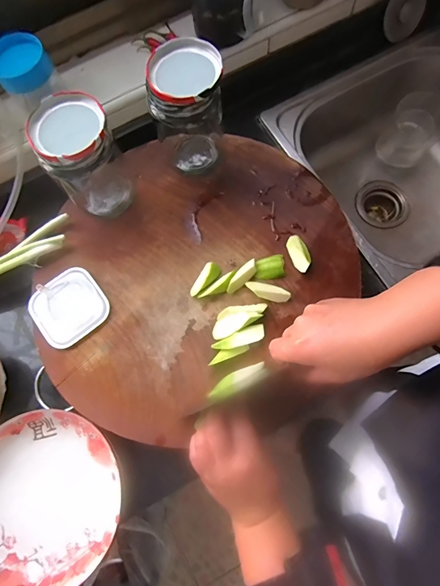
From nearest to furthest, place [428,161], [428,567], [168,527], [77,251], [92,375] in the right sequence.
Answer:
[428,567]
[92,375]
[77,251]
[428,161]
[168,527]

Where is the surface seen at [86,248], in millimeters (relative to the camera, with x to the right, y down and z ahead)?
(-188, -63, 484)

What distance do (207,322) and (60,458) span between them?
0.260m

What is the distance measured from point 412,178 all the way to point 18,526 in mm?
939

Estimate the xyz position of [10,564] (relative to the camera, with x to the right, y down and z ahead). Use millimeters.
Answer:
(-249, 322, 407)

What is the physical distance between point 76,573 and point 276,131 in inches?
26.79

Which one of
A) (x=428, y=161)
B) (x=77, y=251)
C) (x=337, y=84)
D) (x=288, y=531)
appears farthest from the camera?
(x=428, y=161)

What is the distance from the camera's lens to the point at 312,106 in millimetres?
607

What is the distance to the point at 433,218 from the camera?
724 millimetres

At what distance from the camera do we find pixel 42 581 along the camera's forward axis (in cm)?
39.7

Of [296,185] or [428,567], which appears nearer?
[428,567]

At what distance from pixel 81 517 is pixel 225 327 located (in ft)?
0.977

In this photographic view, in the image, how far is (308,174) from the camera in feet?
1.641

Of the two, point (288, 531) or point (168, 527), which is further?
point (168, 527)

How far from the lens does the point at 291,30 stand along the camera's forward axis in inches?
22.19

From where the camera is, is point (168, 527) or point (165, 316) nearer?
point (165, 316)

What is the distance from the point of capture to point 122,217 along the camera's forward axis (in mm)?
492

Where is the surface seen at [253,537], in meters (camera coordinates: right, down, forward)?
(0.034, 0.246, 0.345)

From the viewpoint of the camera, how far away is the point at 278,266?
45.2 cm

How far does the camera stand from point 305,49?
0.608 m

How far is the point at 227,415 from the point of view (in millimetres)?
364

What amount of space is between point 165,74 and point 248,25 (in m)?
0.168

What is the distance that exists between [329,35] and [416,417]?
0.644 metres
